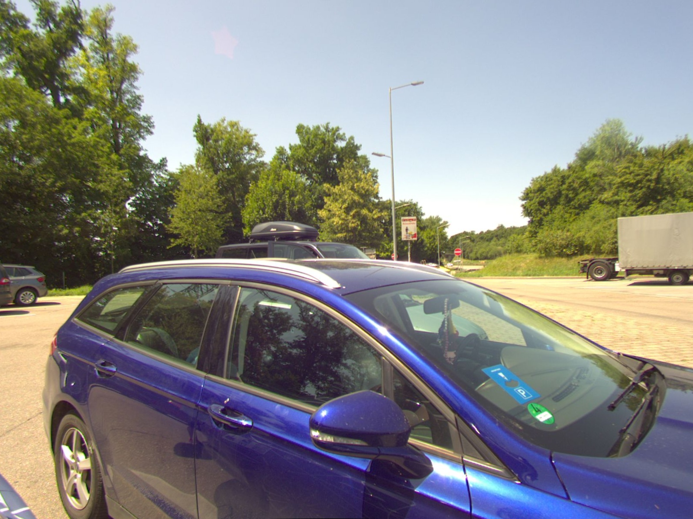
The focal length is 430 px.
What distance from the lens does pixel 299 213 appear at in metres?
35.8

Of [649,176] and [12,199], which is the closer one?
[12,199]

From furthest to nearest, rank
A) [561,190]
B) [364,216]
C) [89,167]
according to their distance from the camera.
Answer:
[561,190] > [89,167] > [364,216]

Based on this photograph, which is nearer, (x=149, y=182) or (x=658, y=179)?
(x=658, y=179)

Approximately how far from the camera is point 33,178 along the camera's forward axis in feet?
88.2

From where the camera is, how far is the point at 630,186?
38.4 meters

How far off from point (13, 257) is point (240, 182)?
96.5 ft

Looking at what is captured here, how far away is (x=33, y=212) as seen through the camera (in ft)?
90.4

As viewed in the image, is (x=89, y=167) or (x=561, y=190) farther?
(x=561, y=190)

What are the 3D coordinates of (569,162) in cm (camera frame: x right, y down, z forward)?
(2542, -1078, 5061)

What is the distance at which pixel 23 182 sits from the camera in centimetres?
2376

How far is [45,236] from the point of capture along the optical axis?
78.2ft

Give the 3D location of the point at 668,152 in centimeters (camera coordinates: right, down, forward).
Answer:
(3060, -988, 4254)

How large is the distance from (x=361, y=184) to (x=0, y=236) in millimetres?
20943

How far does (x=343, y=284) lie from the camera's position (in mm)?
2561

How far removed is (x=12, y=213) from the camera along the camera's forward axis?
2395 centimetres

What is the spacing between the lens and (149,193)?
37.4 metres

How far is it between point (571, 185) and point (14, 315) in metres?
48.2

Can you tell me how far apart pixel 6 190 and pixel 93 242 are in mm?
5450

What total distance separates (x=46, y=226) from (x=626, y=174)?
147 ft

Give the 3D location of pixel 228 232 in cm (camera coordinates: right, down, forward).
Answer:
(-1258, -273, 4547)

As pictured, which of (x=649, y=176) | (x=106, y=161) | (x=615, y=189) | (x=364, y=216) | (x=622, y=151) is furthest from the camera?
(x=622, y=151)

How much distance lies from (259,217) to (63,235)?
13.9m
